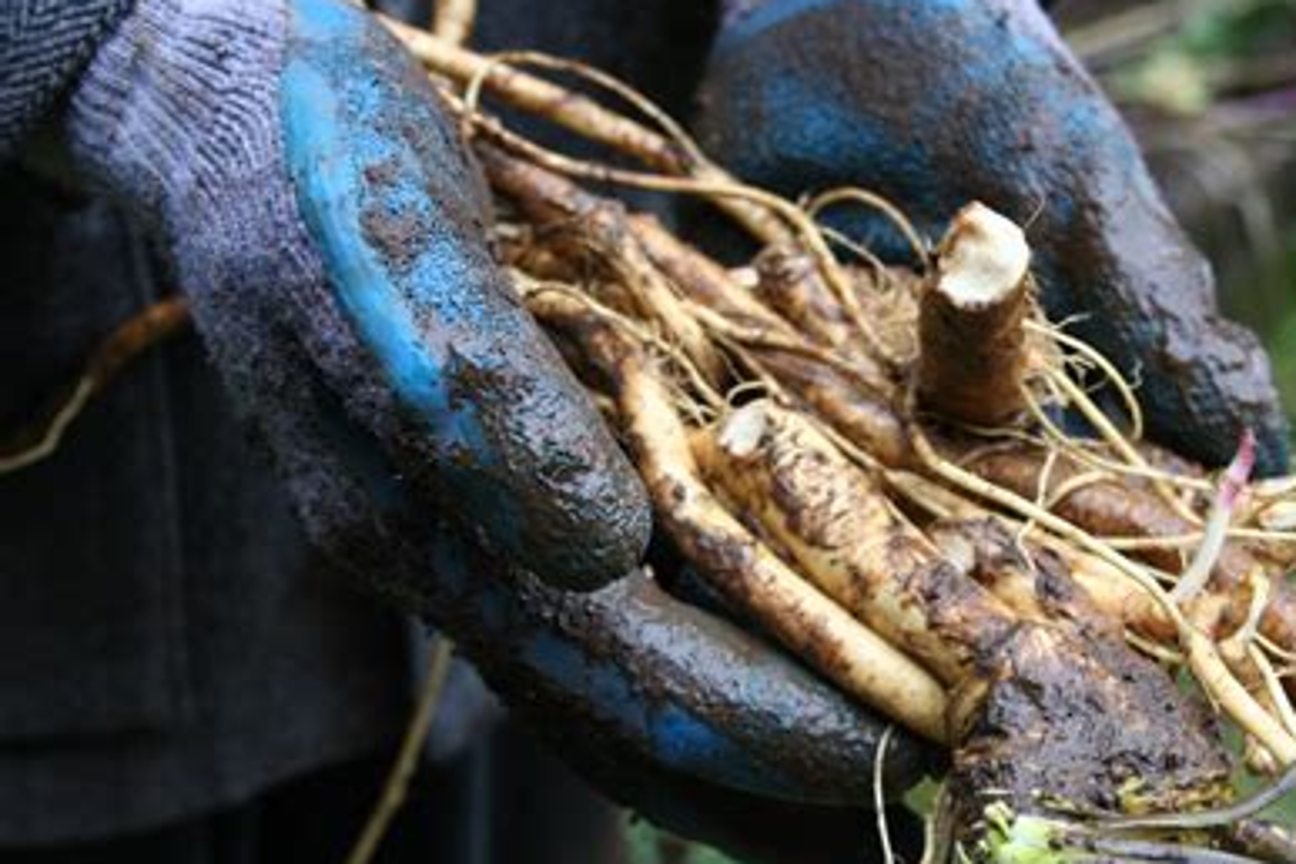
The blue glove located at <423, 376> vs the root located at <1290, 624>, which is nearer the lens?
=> the blue glove
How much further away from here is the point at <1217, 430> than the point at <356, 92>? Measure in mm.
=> approximately 97 mm
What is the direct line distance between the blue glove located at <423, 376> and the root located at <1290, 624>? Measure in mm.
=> approximately 192 mm
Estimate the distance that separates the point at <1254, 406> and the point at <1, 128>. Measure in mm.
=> approximately 257 mm
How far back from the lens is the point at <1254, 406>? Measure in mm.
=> approximately 638 mm
